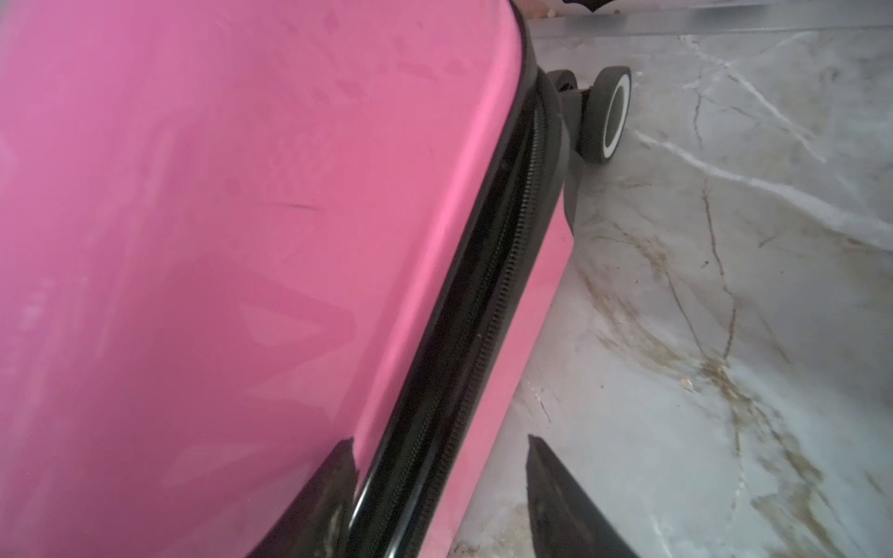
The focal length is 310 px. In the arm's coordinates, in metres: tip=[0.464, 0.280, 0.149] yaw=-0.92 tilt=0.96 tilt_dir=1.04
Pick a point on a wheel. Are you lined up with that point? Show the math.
Wheel: at (606, 107)
Spot straight below the gripper: (538, 437)
Error right in the image ≈ 0.070 m
Error up in the image ≈ 0.168 m
Image right, in the arm's axes = (cos(yaw), sin(yaw)) = (cos(-0.92), sin(-0.92)) = (0.606, -0.796)
Image up, in the arm's axes = (-sin(yaw), cos(yaw)) = (0.796, 0.606)
Move = error right · image right + error up · image up = 0.070 · (0.606, -0.796) + 0.168 · (0.796, 0.606) = (0.176, 0.046) m
New position = tip + move = (0.464, 0.280) + (0.176, 0.046) = (0.640, 0.326) m
Length of the move = √(0.176² + 0.046²) = 0.182 m
Lined up (within 0.02 m)? 0.182 ≥ 0.02, so no
